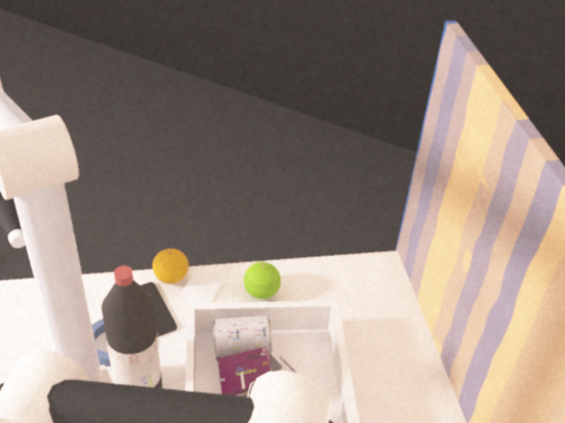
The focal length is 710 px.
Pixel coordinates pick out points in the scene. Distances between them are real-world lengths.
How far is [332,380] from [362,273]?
30.4 centimetres

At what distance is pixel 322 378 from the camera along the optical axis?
1378 millimetres

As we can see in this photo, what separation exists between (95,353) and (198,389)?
360mm

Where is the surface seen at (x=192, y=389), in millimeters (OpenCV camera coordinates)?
(-160, 316, 1258)

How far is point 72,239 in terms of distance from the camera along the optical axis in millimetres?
875

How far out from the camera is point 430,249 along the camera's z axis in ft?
4.768

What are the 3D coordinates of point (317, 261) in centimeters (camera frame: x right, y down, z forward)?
(7.9, 11.4, 162.3)

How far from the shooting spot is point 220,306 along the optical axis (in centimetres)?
140.7

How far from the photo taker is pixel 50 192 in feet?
2.639

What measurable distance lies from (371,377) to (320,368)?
101 mm

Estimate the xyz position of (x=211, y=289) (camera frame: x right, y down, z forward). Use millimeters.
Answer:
(-153, 169, 1537)

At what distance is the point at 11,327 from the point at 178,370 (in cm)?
36.2

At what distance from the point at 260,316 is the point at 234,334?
0.214 feet

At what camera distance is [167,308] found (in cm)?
148.3

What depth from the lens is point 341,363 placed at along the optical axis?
4.330 ft

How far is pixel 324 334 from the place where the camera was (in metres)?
1.461

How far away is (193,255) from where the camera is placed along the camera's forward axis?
116.42 inches

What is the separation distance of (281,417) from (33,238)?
0.378 m
